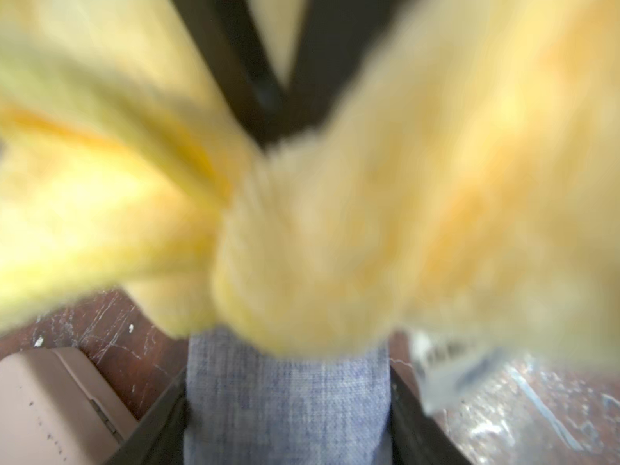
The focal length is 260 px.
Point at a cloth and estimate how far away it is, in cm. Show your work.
Location: (327, 418)
Edges: (187, 396), (390, 396)
Apparent size = 390 − 187 = 203 px
Real size ≈ 6.0 cm
Depth = focal length × real size ÷ apparent size = 260 × 6.0 ÷ 203 = 7.7 cm
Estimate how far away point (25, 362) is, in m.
0.115
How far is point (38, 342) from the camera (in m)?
0.151
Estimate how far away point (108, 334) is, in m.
0.138
